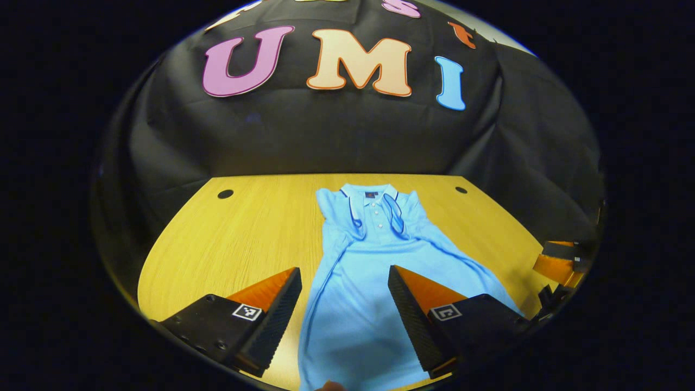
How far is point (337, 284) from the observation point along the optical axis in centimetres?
23.4

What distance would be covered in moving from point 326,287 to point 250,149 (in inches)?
19.36

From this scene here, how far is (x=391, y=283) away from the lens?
129mm

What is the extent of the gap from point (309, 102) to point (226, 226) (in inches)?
16.89

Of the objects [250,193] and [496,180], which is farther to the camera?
[496,180]

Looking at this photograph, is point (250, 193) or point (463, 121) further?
point (463, 121)

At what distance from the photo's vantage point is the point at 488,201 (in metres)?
0.495

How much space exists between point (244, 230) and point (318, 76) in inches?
19.42

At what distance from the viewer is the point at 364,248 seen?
0.970ft

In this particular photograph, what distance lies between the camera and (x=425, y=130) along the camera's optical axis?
52.9 centimetres

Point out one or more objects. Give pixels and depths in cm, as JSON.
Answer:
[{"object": "tabletop", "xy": [244, 233], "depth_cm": 30.8}, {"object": "shirt", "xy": [369, 282], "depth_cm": 23.8}]

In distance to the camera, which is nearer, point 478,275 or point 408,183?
point 478,275

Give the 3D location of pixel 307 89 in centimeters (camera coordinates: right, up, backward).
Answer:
(-11.7, 35.1, -39.4)

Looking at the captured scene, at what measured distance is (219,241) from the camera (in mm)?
275

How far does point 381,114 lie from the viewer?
1.580ft

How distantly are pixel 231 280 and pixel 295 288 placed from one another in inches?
7.63

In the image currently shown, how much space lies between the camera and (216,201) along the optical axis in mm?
388

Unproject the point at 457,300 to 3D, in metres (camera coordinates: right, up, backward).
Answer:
(0.067, -0.071, -0.073)
